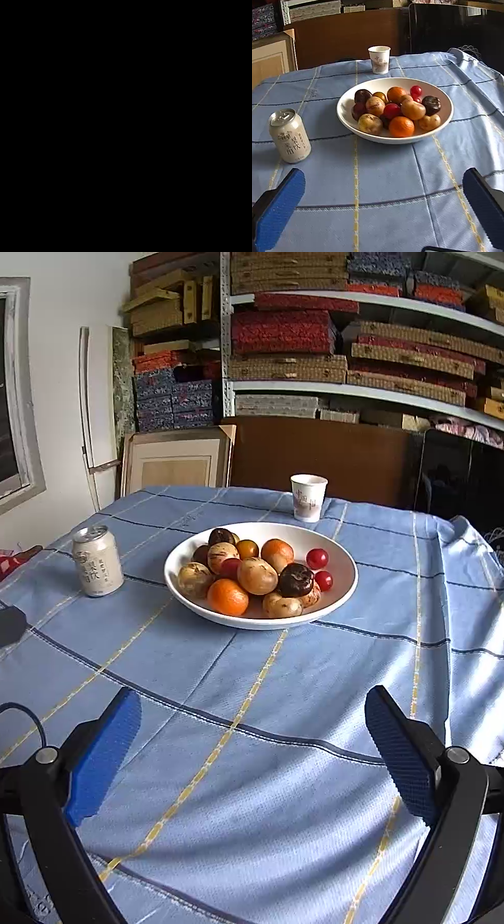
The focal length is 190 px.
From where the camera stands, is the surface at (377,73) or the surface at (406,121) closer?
the surface at (406,121)
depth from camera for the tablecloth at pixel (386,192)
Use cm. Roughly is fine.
29 centimeters
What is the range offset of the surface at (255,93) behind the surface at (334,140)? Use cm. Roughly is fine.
20 centimeters
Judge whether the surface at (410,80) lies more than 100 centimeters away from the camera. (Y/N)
N
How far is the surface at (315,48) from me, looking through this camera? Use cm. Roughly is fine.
132 centimeters
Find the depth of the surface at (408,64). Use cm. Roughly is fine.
70 centimeters
